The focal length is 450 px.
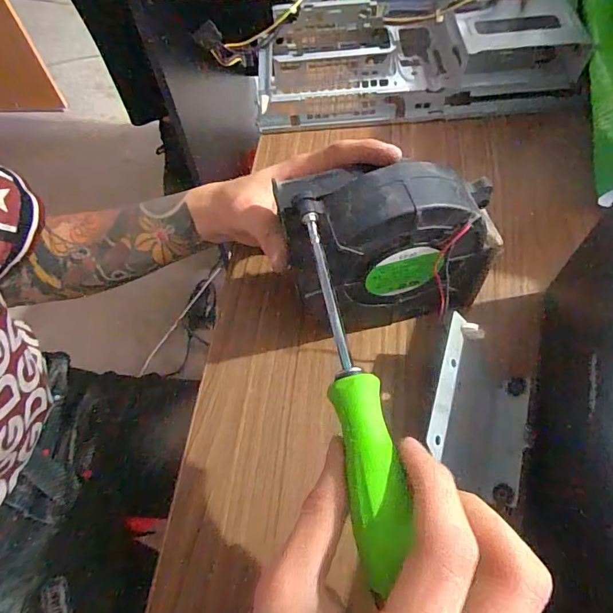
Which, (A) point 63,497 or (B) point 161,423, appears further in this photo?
(B) point 161,423

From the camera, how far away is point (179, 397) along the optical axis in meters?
0.521

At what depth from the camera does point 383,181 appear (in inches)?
8.96

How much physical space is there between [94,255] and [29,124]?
1.820 metres

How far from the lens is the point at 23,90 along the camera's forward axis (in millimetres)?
1817

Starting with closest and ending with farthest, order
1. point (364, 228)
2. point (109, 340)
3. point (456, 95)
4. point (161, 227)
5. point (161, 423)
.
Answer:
1. point (364, 228)
2. point (161, 227)
3. point (456, 95)
4. point (161, 423)
5. point (109, 340)

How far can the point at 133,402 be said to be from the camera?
50.5 cm

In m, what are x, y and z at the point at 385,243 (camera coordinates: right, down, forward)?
(0.042, -0.033, 0.236)

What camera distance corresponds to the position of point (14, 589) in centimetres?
41.9

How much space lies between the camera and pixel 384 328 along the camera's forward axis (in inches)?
12.80

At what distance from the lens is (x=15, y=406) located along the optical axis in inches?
13.29

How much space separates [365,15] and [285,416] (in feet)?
1.294

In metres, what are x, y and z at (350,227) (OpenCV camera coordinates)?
(0.022, -0.040, 0.227)

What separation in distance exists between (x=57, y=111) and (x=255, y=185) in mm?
1939

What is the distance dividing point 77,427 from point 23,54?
6.199ft

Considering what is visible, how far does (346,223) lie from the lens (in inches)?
8.97

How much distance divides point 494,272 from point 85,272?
1.106 feet

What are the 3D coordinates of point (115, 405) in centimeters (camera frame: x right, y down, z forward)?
(-21.1, 11.0, 49.4)

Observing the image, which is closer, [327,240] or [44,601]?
[327,240]

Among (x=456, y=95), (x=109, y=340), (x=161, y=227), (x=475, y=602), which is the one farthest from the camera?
(x=109, y=340)

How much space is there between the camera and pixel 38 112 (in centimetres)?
181.0

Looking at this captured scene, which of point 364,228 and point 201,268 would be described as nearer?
point 364,228

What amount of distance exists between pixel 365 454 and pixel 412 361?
14.6cm
